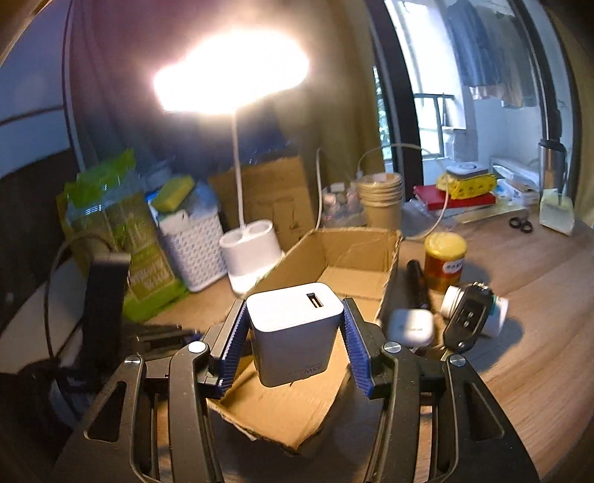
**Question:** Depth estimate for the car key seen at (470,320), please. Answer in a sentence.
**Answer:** I'd say 15.3 cm.

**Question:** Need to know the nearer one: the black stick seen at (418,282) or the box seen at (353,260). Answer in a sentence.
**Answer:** It looks like the black stick is nearer.

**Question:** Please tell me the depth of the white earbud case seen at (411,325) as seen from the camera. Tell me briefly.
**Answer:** Looks like 19.8 cm.

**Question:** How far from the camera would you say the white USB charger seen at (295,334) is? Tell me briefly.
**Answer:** Estimated at 10.2 cm.

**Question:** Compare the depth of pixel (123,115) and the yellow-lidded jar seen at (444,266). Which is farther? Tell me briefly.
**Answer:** Probably pixel (123,115).

